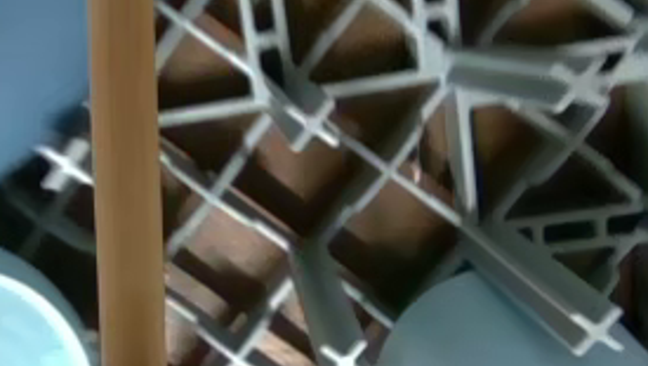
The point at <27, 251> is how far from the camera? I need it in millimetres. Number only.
232

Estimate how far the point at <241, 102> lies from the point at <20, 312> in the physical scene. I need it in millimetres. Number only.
94

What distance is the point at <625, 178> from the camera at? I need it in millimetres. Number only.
256

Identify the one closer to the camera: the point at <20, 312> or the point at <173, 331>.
point at <20, 312>

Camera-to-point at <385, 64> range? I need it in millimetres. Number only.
246

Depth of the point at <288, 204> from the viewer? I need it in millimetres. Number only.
253

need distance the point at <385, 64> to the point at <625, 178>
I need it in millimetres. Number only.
79

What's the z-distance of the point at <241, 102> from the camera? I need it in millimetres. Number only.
236

